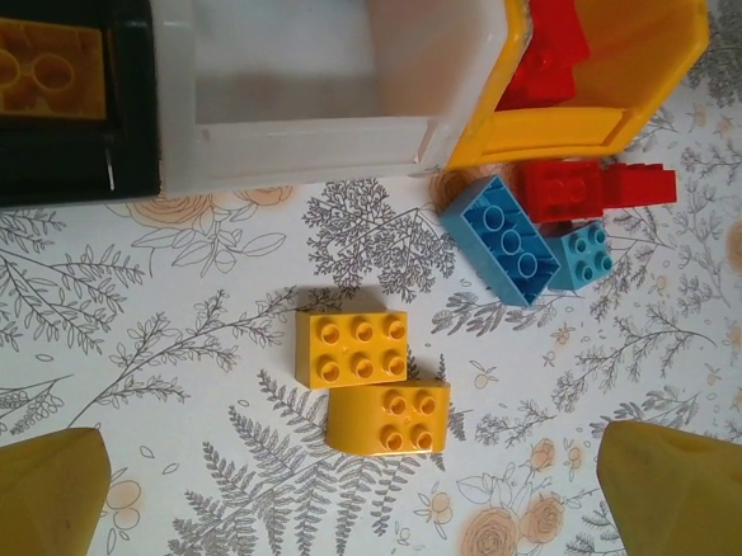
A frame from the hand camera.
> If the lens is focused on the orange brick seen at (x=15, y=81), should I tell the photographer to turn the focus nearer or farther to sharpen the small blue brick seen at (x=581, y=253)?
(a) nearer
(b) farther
(b)
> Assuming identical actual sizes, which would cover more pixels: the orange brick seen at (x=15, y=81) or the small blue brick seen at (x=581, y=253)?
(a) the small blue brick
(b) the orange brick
(b)
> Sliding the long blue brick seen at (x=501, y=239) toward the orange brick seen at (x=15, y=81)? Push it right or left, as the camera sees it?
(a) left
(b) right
(a)
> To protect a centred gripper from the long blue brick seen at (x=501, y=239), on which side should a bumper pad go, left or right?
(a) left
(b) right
(b)
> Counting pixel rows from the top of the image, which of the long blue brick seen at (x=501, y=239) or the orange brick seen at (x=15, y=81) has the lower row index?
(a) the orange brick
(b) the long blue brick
(a)
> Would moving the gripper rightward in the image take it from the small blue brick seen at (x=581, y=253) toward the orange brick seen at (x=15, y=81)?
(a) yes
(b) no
(b)
